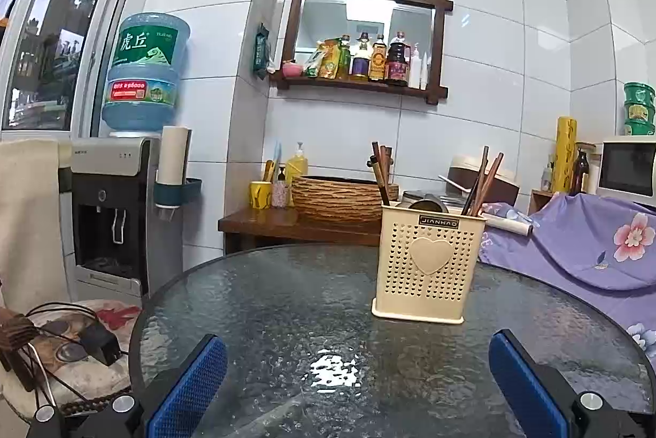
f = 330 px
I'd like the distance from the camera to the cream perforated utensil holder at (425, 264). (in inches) Its depth is about 17 in.
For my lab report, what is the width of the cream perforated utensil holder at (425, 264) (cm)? Best guess: 13 cm.
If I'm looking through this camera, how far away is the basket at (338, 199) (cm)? I'd estimate 101 cm.
